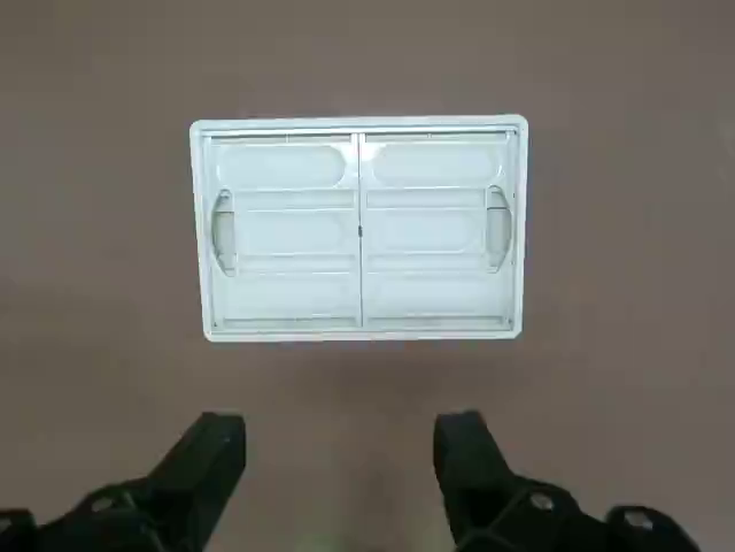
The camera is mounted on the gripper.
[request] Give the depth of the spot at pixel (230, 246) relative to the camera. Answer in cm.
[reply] Estimated at 58.5 cm.
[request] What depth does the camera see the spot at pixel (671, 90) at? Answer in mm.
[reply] About 573 mm.
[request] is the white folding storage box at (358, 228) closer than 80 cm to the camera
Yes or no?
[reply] yes
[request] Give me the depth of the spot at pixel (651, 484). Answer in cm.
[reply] 65.5 cm from the camera.
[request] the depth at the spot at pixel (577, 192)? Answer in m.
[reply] Close to 0.592 m.
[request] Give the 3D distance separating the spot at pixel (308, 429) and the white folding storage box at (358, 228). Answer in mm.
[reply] About 302 mm.
